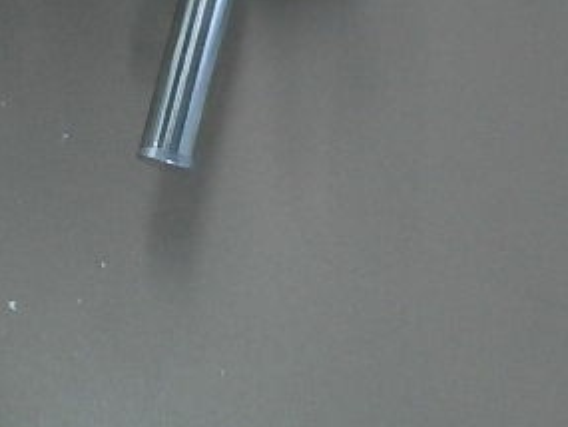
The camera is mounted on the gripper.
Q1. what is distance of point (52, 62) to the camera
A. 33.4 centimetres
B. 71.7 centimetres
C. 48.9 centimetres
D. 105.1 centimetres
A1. A.

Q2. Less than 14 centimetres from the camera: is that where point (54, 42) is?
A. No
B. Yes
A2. A.

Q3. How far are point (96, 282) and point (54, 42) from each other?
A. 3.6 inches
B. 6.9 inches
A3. A.

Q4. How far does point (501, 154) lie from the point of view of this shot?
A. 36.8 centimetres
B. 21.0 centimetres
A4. A.

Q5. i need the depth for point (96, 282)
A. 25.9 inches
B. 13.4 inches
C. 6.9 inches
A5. B.

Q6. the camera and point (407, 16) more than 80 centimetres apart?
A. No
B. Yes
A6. A.

